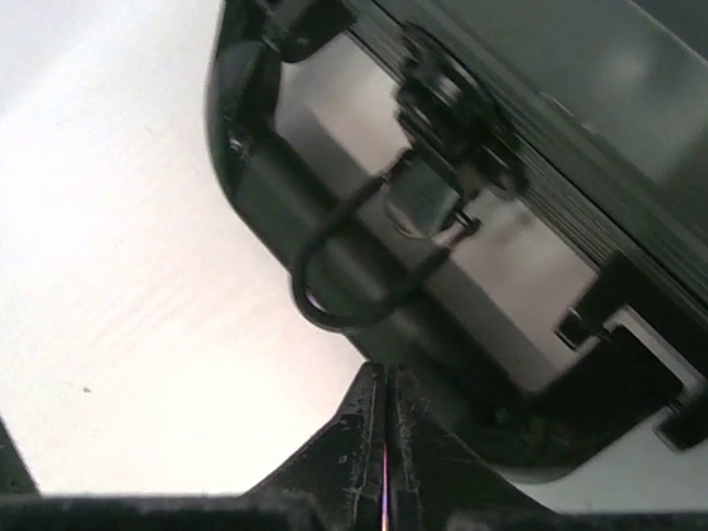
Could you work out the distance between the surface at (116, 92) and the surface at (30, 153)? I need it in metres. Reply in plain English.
Somewhere around 0.037 m.

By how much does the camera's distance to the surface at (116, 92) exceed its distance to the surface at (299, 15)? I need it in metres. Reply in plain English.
Estimated 0.070 m.

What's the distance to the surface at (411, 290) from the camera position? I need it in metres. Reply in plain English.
The camera is 0.161 m from the surface at (411, 290).

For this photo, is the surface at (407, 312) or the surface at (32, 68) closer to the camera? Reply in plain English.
The surface at (407, 312) is nearer the lens.

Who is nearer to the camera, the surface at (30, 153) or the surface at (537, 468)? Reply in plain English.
It looks like the surface at (537, 468) is nearer.

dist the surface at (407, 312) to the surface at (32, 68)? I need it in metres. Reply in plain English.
Close to 0.164 m.

